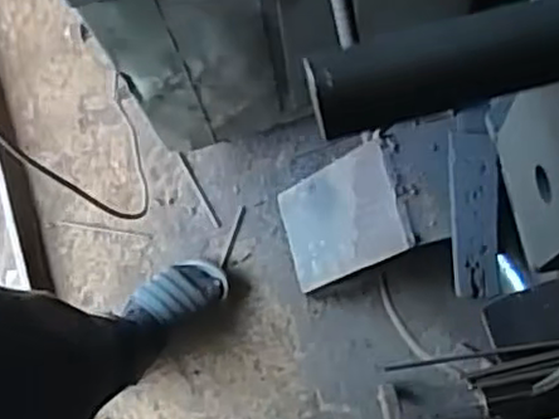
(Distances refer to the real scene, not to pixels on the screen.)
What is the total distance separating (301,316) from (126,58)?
47.2 centimetres

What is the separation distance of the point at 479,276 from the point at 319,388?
1.169ft

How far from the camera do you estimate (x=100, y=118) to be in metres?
1.319

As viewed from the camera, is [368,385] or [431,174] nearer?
[431,174]

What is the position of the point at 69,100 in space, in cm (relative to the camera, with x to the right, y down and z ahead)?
(-34.6, -18.2, 133.5)

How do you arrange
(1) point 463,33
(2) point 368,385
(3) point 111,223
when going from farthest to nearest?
(3) point 111,223, (2) point 368,385, (1) point 463,33

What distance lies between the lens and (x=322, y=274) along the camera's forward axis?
1082 millimetres

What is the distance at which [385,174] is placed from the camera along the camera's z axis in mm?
997

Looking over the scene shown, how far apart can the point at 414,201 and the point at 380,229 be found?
0.060 m

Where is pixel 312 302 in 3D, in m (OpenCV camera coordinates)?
(0.051, 0.142, 1.193)

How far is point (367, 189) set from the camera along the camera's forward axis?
3.357 ft

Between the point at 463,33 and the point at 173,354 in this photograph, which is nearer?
the point at 463,33

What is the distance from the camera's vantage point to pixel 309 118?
123.6 centimetres

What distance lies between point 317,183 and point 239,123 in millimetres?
165

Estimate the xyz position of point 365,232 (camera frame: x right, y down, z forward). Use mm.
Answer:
(114, 30, 1024)

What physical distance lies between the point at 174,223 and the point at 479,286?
53.0 cm

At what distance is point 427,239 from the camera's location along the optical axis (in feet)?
3.164

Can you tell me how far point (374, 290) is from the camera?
117.3 centimetres

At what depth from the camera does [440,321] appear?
3.713 feet

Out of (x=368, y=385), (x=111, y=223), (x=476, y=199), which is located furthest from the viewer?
(x=111, y=223)

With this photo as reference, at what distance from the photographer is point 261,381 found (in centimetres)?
118.2

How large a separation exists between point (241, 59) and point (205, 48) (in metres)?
0.050

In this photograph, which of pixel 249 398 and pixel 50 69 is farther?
pixel 50 69
